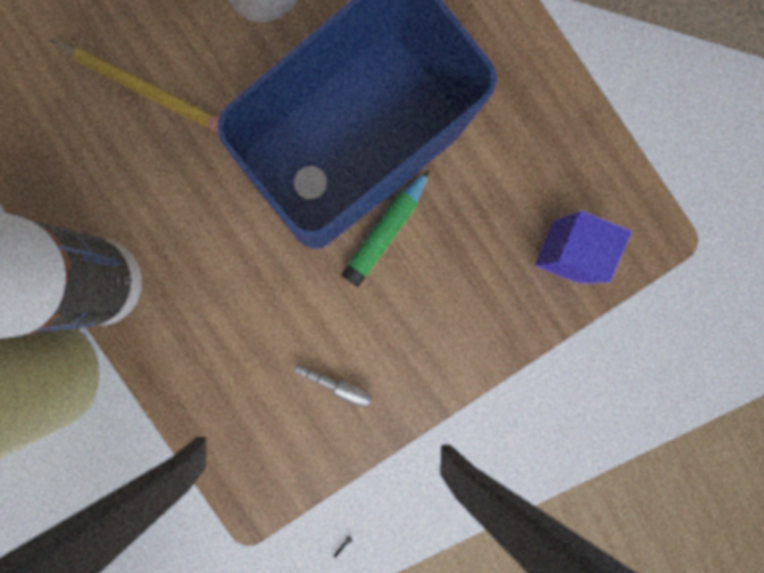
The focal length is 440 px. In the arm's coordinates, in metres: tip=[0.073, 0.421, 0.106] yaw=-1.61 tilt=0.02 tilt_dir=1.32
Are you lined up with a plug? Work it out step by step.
Plug: at (339, 388)
Going straight down, the gripper lands at: (328, 372)
Offset right in the image ~ 0.007 m
Offset up in the image ~ -0.008 m
Image right, in the arm's axes = (cos(yaw), sin(yaw)) = (cos(-1.61), sin(-1.61)) = (-0.039, -0.999)
Image up, in the arm's axes = (-sin(yaw), cos(yaw)) = (0.999, -0.039)
Move = offset right * image right + offset up * image up = 0.007 * (-0.039, -0.999) + (-0.008) * (0.999, -0.039) = (-0.008, -0.007) m
Goal = tip + move = (0.073, 0.421) + (-0.008, -0.007) = (0.065, 0.414) m
Length of the move = sqrt((-0.008)**2 + (-0.007)**2) = 0.011 m
Lined up (within 0.02 m)? 0.011 < 0.02, so yes
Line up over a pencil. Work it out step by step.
Pencil: at (140, 86)
Going straight down, the gripper lands at: (328, 372)
Offset right in the image ~ -0.126 m
Offset up in the image ~ 0.184 m
Image right, in the arm's axes = (cos(yaw), sin(yaw)) = (cos(-1.61), sin(-1.61)) = (-0.039, -0.999)
Image up, in the arm's axes = (-sin(yaw), cos(yaw)) = (0.999, -0.039)
Move = offset right * image right + offset up * image up = -0.126 * (-0.039, -0.999) + 0.184 * (0.999, -0.039) = (0.189, 0.119) m
Goal = tip + move = (0.073, 0.421) + (0.189, 0.119) = (0.262, 0.540) m
Length of the move = sqrt(0.189**2 + 0.119**2) = 0.223 m
Lined up before the move (within 0.02 m)? 0.223 >= 0.02, so no
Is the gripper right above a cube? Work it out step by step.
Cube: at (583, 248)
Going straight down, the gripper lands at: (328, 372)
Offset right in the image ~ 0.148 m
Offset up in the image ~ 0.083 m
Image right, in the arm's axes = (cos(yaw), sin(yaw)) = (cos(-1.61), sin(-1.61)) = (-0.039, -0.999)
Image up, in the arm's axes = (-sin(yaw), cos(yaw)) = (0.999, -0.039)
Move = offset right * image right + offset up * image up = 0.148 * (-0.039, -0.999) + 0.083 * (0.999, -0.039) = (0.077, -0.151) m
Goal = tip + move = (0.073, 0.421) + (0.077, -0.151) = (0.150, 0.270) m
Length of the move = sqrt(0.077**2 + (-0.151)**2) = 0.169 m
Lined up (within 0.02 m)? 0.169 >= 0.02, so no
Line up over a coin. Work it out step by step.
Coin: at (310, 183)
Going straight down, the gripper lands at: (328, 372)
Offset right in the image ~ -0.015 m
Offset up in the image ~ 0.125 m
Image right, in the arm's axes = (cos(yaw), sin(yaw)) = (cos(-1.61), sin(-1.61)) = (-0.039, -0.999)
Image up, in the arm's axes = (-sin(yaw), cos(yaw)) = (0.999, -0.039)
Move = offset right * image right + offset up * image up = -0.015 * (-0.039, -0.999) + 0.125 * (0.999, -0.039) = (0.125, 0.010) m
Goal = tip + move = (0.073, 0.421) + (0.125, 0.010) = (0.198, 0.431) m
Length of the move = sqrt(0.125**2 + 0.010**2) = 0.125 m
Lined up before the move (within 0.02 m)? 0.125 >= 0.02, so no
